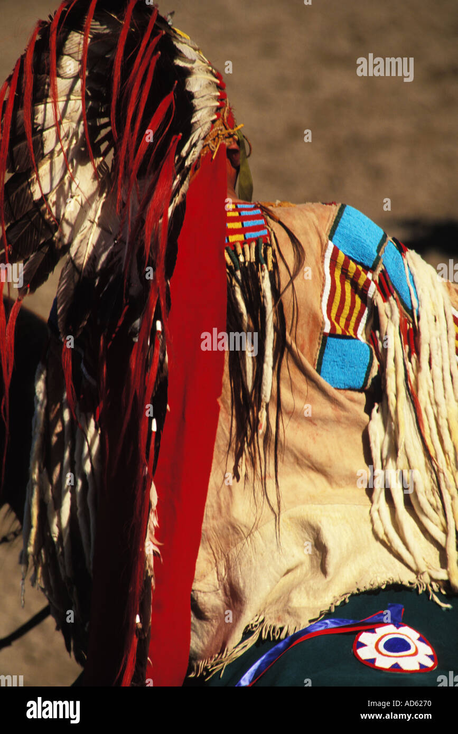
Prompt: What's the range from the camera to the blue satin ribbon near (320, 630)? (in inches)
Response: 51.5 in

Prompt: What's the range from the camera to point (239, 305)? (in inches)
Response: 52.7 in

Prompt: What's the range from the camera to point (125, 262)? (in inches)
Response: 49.5 in

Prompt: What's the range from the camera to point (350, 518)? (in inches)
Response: 54.2 in

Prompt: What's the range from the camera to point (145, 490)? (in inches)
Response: 49.1 in

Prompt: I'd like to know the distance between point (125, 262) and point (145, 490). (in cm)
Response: 31.2 cm

